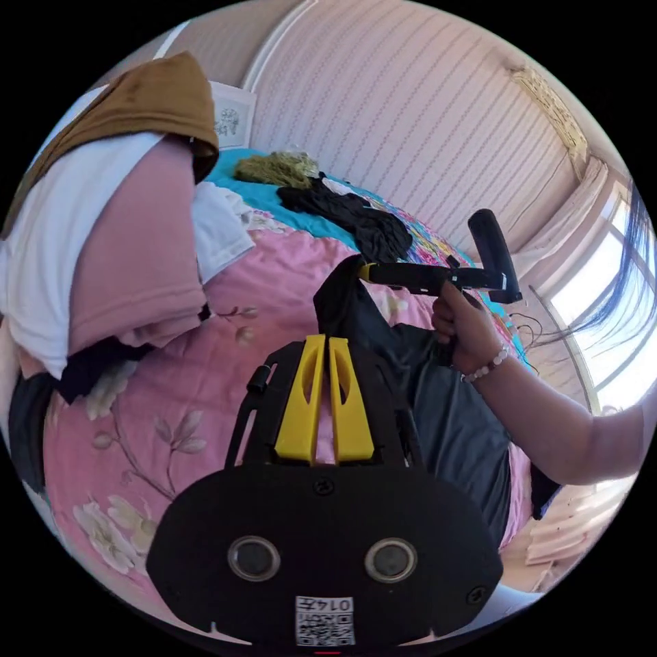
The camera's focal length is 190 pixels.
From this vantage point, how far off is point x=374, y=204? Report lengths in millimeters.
1021mm
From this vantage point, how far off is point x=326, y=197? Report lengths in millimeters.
630mm
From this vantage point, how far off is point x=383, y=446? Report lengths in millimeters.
62mm
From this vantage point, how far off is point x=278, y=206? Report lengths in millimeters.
528mm
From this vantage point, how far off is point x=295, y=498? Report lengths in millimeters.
42mm
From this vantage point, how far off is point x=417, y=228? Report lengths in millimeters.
1125mm
